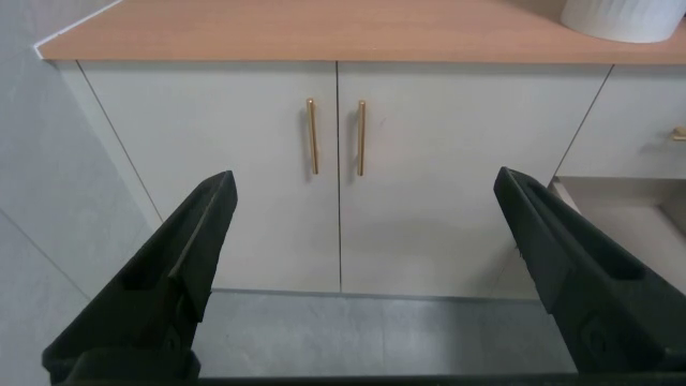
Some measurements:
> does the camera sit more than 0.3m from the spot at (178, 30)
Yes.
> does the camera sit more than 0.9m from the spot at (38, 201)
No.
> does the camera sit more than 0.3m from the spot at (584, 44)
Yes.
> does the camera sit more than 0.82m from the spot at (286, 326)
Yes.
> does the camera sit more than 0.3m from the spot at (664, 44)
Yes.
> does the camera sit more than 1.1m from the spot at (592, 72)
No.
